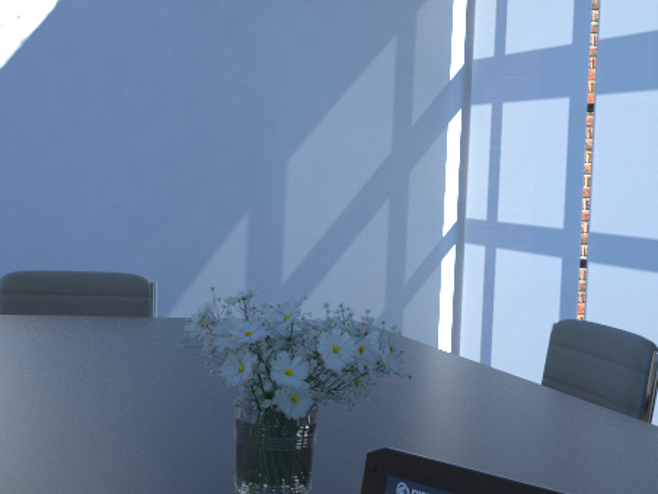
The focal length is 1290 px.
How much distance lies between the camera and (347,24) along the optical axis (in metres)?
7.05

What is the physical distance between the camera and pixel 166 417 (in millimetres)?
2440

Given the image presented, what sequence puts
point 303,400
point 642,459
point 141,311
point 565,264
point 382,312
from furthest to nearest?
1. point 382,312
2. point 565,264
3. point 141,311
4. point 642,459
5. point 303,400

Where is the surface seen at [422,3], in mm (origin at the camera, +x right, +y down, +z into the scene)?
(515, -1344, 7181)

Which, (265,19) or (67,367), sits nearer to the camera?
(67,367)

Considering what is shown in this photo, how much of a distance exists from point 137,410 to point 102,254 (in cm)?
428

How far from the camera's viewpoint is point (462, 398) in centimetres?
286

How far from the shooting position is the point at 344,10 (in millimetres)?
7035

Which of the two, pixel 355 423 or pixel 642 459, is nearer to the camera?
pixel 642 459

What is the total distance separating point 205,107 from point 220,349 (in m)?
5.15

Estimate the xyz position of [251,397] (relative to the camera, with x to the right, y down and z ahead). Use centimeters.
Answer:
(-11, 21, 182)

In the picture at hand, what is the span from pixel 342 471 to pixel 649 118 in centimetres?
384

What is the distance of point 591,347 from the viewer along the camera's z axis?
135 inches

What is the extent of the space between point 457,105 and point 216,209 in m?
1.50

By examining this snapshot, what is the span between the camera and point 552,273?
6342 mm

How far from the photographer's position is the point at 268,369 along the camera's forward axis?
1807 millimetres

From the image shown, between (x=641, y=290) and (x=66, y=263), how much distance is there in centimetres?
284

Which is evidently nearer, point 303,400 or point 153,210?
point 303,400

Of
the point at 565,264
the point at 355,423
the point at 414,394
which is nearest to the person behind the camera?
the point at 355,423

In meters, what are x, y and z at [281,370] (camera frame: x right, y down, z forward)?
(-0.07, 0.17, 1.76)

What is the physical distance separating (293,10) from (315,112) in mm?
563

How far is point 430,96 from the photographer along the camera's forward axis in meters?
7.24

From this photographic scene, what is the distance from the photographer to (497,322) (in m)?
6.87
